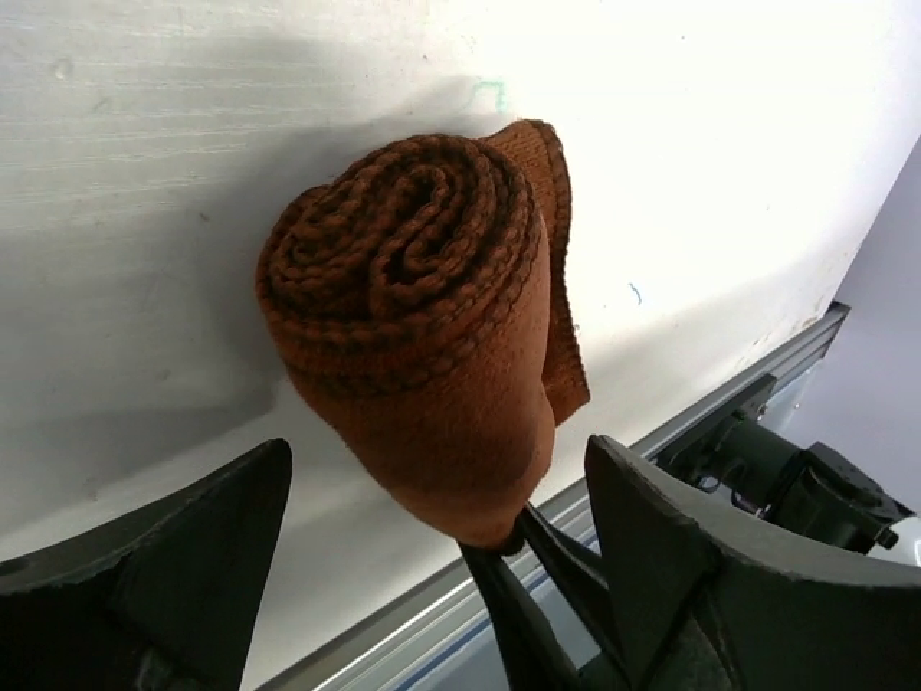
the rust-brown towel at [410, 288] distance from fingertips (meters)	0.06
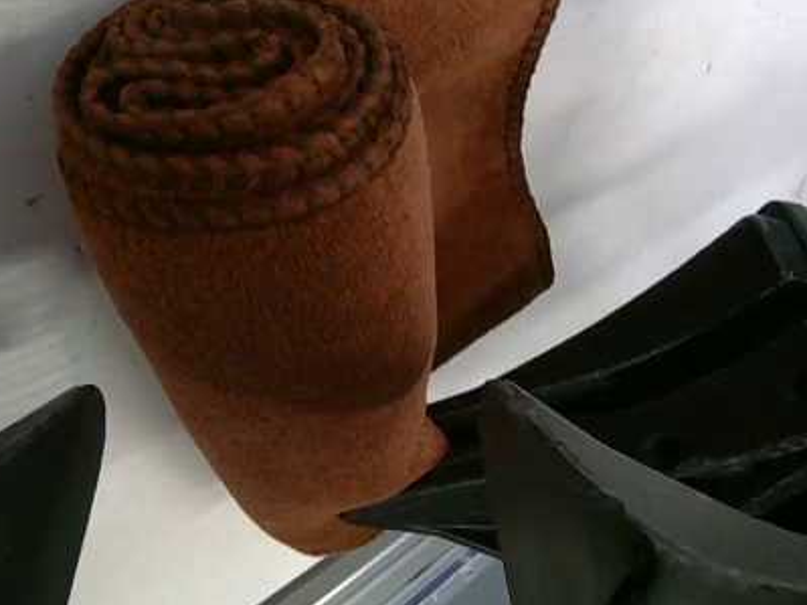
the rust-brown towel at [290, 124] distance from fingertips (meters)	0.05
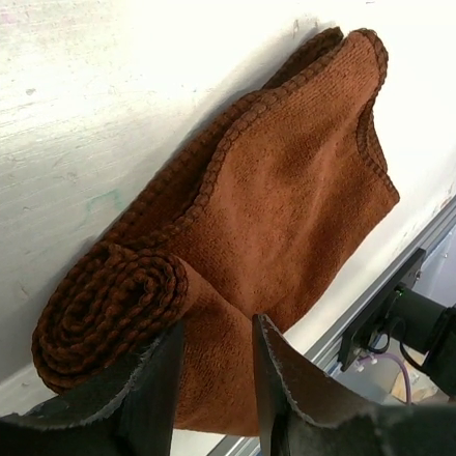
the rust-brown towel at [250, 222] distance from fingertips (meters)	0.05
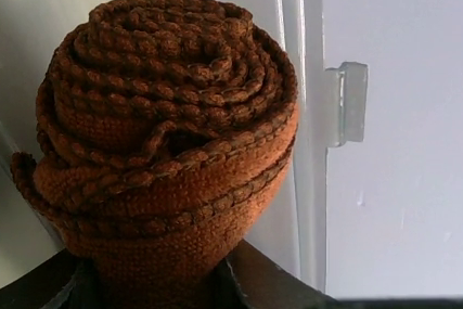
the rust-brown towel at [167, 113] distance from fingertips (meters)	0.07
